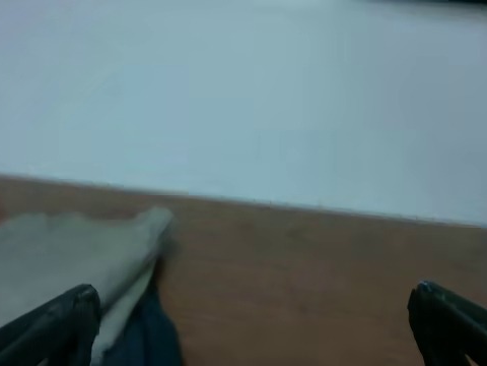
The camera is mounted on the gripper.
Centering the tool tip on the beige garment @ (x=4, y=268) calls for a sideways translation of 26 centimetres to the left.
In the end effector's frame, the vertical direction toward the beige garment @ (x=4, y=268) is down.
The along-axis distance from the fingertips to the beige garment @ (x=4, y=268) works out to 19 centimetres.
